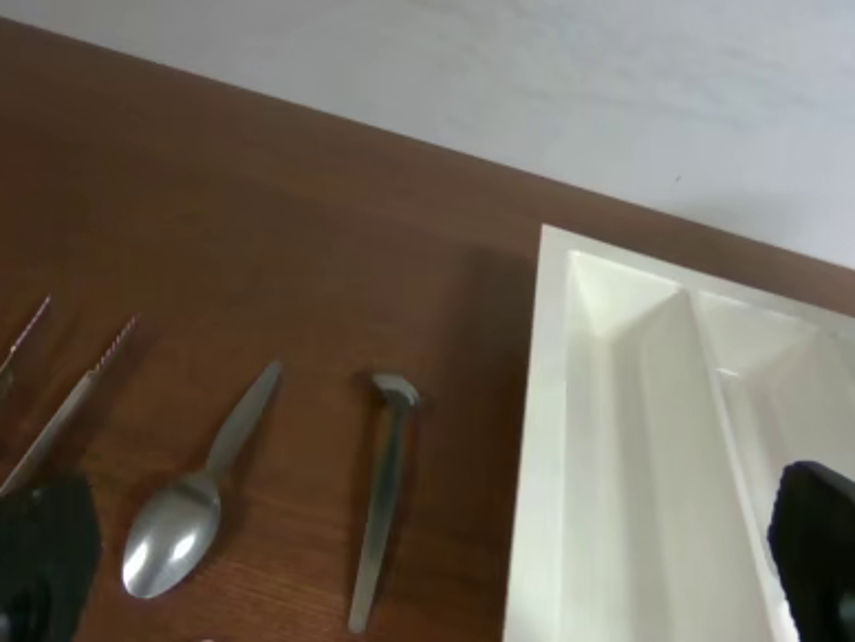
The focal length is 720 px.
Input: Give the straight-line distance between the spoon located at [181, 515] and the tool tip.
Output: About 19.8 centimetres.
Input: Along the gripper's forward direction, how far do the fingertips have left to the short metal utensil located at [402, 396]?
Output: About 21.4 centimetres.
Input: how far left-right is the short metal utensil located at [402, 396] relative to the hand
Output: Left 1.9 centimetres.
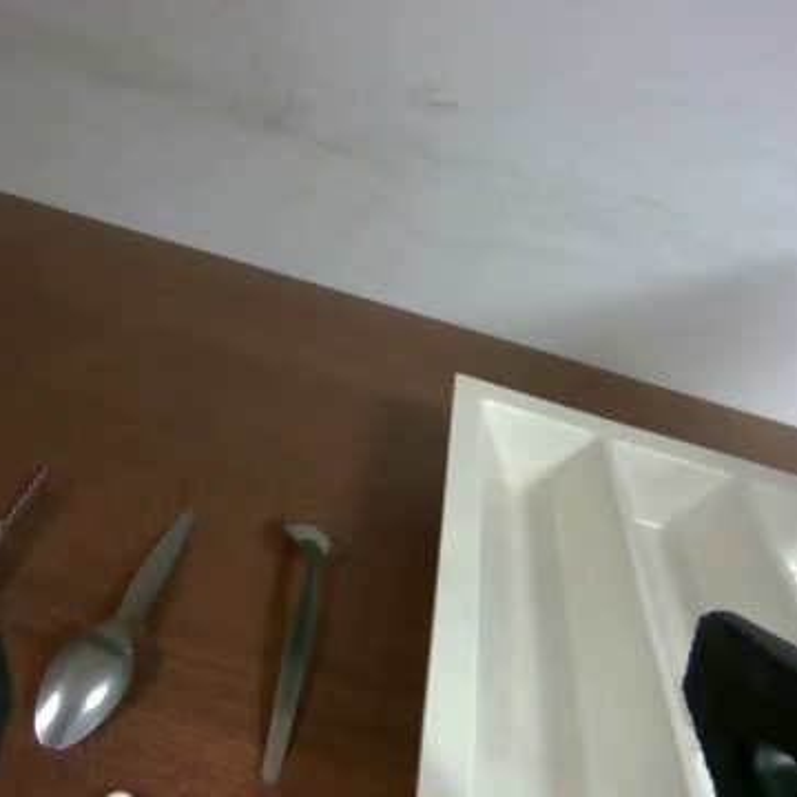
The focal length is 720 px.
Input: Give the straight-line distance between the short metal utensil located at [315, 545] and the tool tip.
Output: About 26.0 centimetres.
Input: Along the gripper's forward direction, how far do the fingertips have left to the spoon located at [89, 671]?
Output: About 11.6 centimetres.
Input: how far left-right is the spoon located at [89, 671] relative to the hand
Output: Left 9.4 centimetres.
